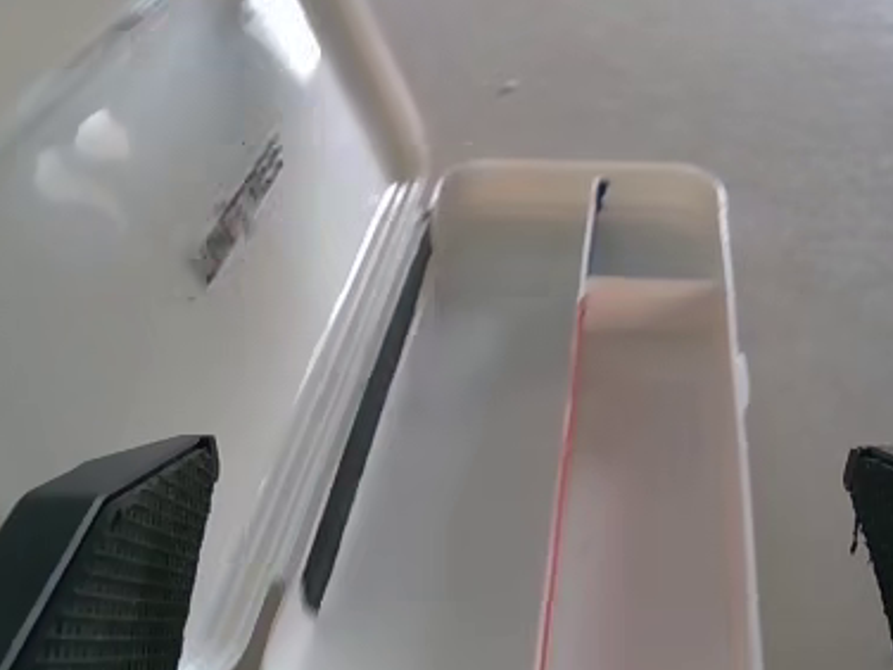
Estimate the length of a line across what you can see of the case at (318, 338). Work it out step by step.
Real size ≈ 15.4 cm
Opposite edges: (16, 114), (761, 668)
Size in pixels = √((761 - 16)² + (668 - 114)²) = 928 px
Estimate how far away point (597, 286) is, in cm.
25.1
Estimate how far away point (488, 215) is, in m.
0.290
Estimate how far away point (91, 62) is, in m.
0.168
